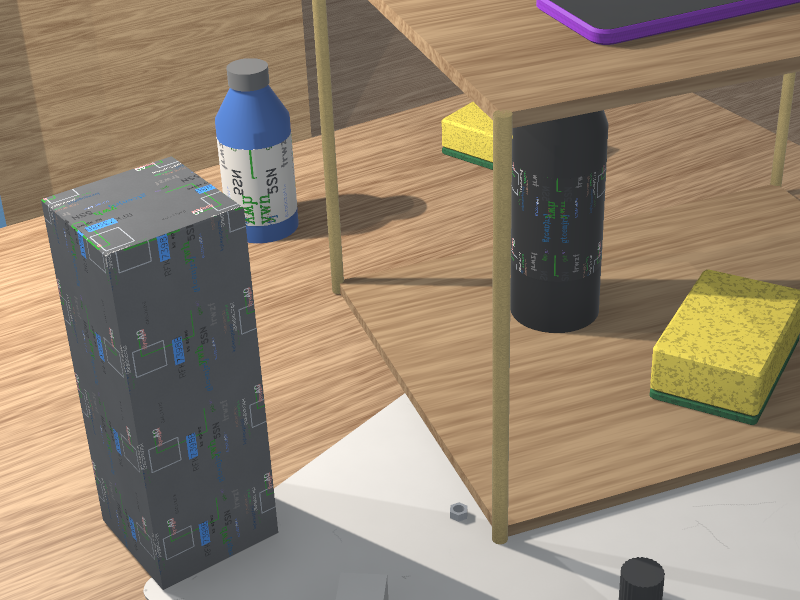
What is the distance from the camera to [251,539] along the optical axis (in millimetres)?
770

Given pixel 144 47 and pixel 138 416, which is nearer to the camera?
pixel 138 416

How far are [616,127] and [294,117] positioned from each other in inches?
49.76

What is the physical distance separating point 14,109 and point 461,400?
145.2 cm

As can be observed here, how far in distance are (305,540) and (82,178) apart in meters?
1.57

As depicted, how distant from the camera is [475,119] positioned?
3.794 ft

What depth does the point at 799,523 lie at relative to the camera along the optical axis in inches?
30.48

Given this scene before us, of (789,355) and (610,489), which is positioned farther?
(789,355)

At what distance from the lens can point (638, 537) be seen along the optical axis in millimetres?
769

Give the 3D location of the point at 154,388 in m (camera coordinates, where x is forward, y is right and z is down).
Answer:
(0.684, -0.120, 0.043)

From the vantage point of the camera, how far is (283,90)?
2370 millimetres

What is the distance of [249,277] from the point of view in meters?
0.69

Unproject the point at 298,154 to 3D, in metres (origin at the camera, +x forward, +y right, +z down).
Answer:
(1.185, -0.086, -0.123)

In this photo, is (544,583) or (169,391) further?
(544,583)

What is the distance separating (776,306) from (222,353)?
0.37 meters

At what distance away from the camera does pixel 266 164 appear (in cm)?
102.6

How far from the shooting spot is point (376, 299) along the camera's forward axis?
96.9 centimetres

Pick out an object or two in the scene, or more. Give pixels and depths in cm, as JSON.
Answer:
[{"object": "sponge", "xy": [727, 346], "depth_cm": 84.0}, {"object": "bottle", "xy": [257, 152], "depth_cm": 101.9}]
